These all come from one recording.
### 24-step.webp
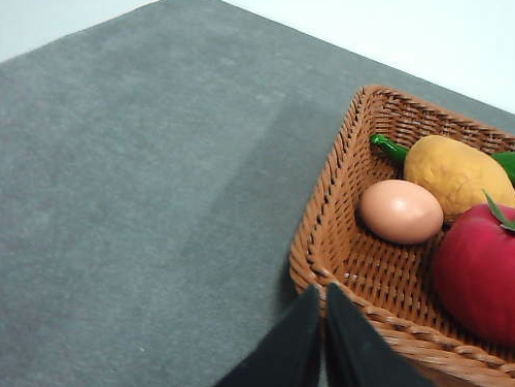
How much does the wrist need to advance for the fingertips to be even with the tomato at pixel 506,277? I'd say 11.0 cm.
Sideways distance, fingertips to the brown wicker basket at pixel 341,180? It comes to 1.0 cm to the right.
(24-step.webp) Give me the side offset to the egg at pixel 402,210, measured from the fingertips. Close to 5.2 cm to the right.
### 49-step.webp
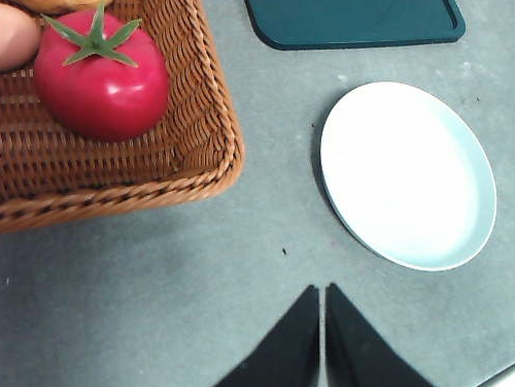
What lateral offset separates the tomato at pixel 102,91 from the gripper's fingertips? Probably 13.2 cm to the left.
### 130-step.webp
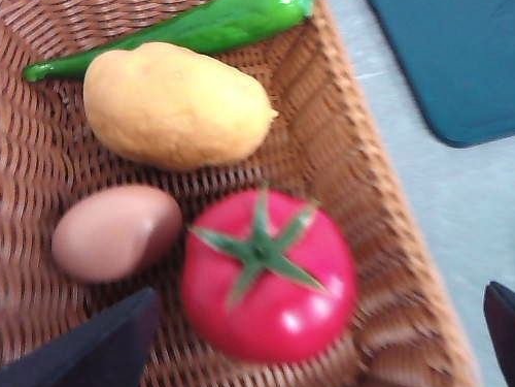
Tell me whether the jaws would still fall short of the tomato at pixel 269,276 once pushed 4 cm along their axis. yep
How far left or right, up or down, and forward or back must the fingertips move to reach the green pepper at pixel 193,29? Head 7.8 cm to the left, 6.0 cm up and 18.9 cm forward.
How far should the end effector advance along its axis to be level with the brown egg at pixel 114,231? Approx. 9.6 cm.
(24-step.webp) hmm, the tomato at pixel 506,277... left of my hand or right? Pretty sure it's right.
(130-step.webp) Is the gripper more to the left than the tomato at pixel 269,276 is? nope
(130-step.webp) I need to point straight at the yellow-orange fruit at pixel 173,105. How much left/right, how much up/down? Adjust 7.5 cm to the left and 2.7 cm up.
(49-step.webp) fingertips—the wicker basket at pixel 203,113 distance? Looks like 24.0 cm.
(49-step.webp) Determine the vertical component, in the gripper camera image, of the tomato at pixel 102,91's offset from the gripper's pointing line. Jog 2.5 cm up.
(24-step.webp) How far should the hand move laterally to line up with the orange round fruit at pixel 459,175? Close to 9.9 cm to the right.
